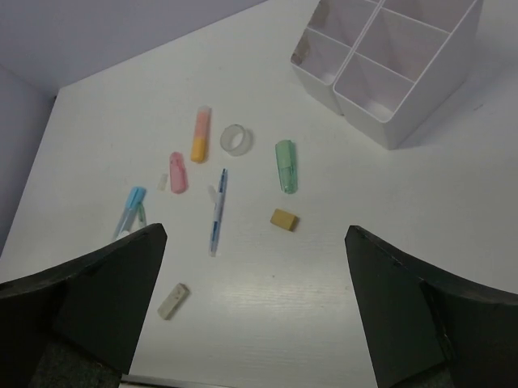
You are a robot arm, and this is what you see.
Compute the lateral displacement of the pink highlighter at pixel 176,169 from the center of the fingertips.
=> 15.5 cm left
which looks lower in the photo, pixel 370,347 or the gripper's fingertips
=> pixel 370,347
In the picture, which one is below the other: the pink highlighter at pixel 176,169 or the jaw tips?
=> the jaw tips
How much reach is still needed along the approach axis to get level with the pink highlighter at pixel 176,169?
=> 31.1 cm
